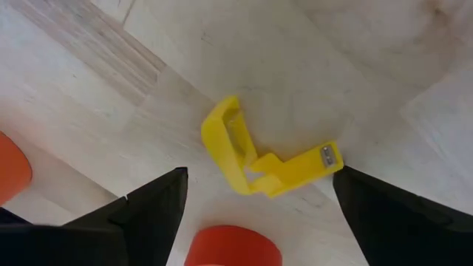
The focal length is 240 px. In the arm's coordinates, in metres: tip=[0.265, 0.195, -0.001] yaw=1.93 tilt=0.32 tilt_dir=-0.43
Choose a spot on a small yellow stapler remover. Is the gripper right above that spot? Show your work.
Small yellow stapler remover: pixel (227, 140)
Where the gripper would land: (260, 175)
Offset right in the picture: about -0.012 m
Offset up in the picture: about 0.024 m
Picture right, in the arm's axes = (cos(yaw), sin(yaw)) = (cos(1.93), sin(1.93)) = (-0.352, 0.936)
Picture up, in the arm's axes = (-sin(yaw), cos(yaw)) = (-0.936, -0.352)
Move = offset right * picture right + offset up * picture up = -0.012 * (-0.352, 0.936) + 0.024 * (-0.936, -0.352) = (-0.018, -0.020) m
Goal = tip + move = (0.265, 0.195) + (-0.018, -0.020) = (0.247, 0.175) m
Distance to move = sqrt((-0.018)^2 + (-0.020)^2) = 0.027 m
Lined up (within 0.02 m)? 0.027 >= 0.02, so no
